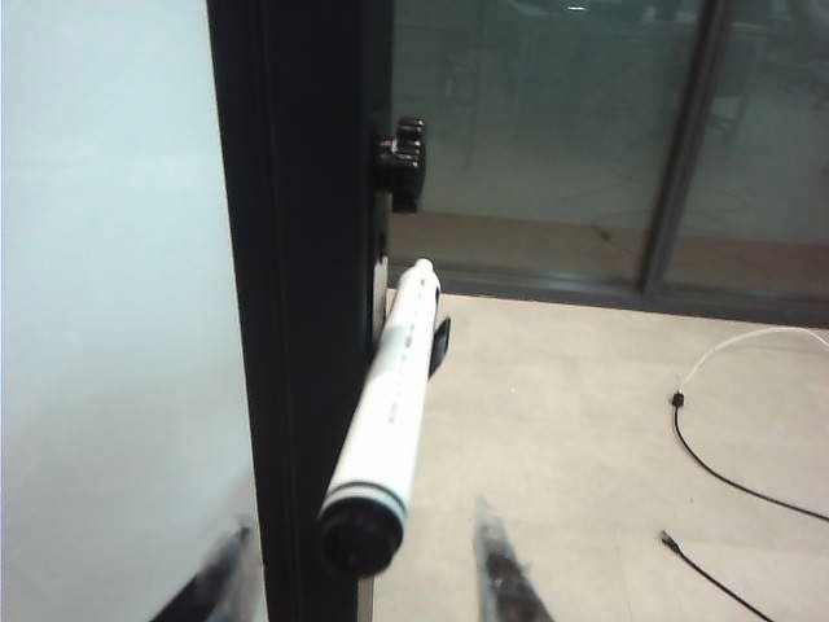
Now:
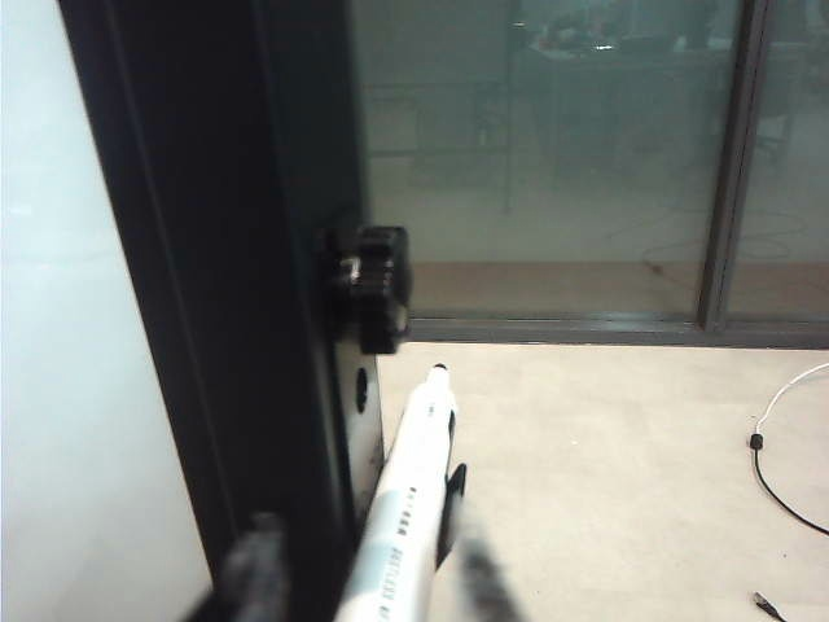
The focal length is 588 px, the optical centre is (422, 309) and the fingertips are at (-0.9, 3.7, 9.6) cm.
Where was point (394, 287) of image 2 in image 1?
[420, 162]
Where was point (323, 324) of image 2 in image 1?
[368, 186]
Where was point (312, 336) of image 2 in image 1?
[363, 191]
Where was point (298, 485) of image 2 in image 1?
[338, 305]
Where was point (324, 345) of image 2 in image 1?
[367, 202]
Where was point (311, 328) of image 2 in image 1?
[363, 185]
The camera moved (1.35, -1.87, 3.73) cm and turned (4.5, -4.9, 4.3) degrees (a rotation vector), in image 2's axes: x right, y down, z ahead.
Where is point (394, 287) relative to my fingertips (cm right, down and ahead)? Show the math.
Same point in image 1: (420, 162)
Lens distortion: small
With the camera's turn undone = (420, 162) rotated by (-4.5, 4.9, -4.3) degrees = (461, 209)
Parallax in y = 209 - 287 = -78 px
Pixels from centre = 209 - 309 = -100 px
Depth = (focal length · move down - pixels from centre · move ahead) / parallax = (588 · (-1.87) - (-100) · 3.73) / (-78) = (-1099.56 - (-373)) / (-78) = -726.56 / (-78) = 9.3 cm
Right of the camera = (x - centre x) · depth / focal length = (394 - 422) · 9.3 / 588 = -0.4 cm
Down from the camera = (y - centre y) · depth / focal length = (287 - 309) · 9.3 / 588 = -0.3 cm
Offset = (right, down, depth) - fingertips = (-0.4, -0.3, 9.3) - (-0.9, 3.7, 9.6) = (0.5, -4.0, -0.3) cm
Would closing now pinch that exact spot? no
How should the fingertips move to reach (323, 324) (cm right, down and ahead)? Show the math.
Same point in image 1: (368, 186)
Lens distortion: small
With the camera's turn undone = (368, 186) rotated by (-4.5, 4.9, -4.3) degrees = (412, 236)
Parallax in x = 412 - 323 = 89 px
Pixels from centre = 412 - 422 = -10 px
Depth = (focal length · move right - pixels from centre · move ahead) / parallax = (588 · 1.35 - (-10) · 3.73) / 89 = (793.8 - (-37.3)) / 89 = 831.1 / 89 = 9.3 cm
Right of the camera = (x - centre x) · depth / focal length = (323 - 422) · 9.3 / 588 = -1.6 cm
Down from the camera = (y - centre y) · depth / focal length = (324 - 309) · 9.3 / 588 = 0.2 cm
Offset = (right, down, depth) - fingertips = (-1.6, 0.2, 9.3) - (-0.9, 3.7, 9.6) = (-0.7, -3.5, -0.3) cm
Would closing now pinch that exact spot? no
